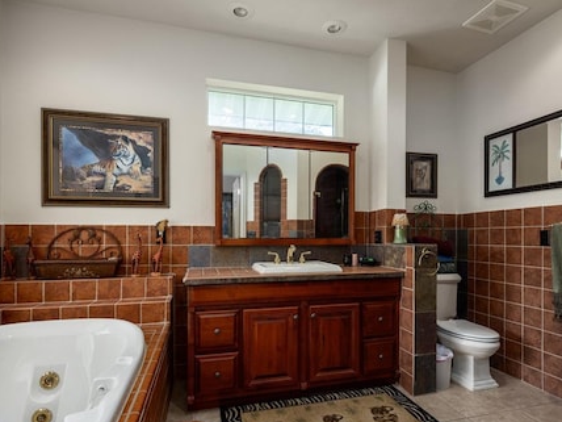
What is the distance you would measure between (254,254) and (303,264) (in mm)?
432

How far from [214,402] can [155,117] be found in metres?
2.06

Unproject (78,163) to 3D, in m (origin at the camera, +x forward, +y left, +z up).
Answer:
(2.34, 1.44, 0.32)

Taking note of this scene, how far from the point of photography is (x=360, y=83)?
116 inches

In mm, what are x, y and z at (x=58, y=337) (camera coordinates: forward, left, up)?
(1591, 1129, -649)

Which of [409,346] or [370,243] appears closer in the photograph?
[409,346]

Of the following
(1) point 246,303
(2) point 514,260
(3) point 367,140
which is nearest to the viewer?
(1) point 246,303

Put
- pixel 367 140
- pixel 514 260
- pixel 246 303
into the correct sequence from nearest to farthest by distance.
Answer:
1. pixel 246 303
2. pixel 514 260
3. pixel 367 140

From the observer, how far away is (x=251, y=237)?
99.2 inches

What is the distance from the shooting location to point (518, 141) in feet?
8.24

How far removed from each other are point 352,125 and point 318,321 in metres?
1.75

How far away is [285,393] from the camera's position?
6.67 feet

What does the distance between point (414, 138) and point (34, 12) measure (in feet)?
10.2

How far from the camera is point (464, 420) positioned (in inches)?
69.9

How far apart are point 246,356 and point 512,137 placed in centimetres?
265

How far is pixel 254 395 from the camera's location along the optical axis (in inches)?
77.7

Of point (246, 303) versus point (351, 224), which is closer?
point (246, 303)

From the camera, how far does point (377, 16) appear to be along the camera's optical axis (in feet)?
7.99

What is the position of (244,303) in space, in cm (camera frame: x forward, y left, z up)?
(201, 23, -60)

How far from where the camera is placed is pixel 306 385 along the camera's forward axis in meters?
2.05

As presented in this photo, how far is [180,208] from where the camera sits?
2.49 meters

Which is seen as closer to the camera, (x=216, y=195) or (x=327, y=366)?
(x=327, y=366)

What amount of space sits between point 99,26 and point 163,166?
3.58ft
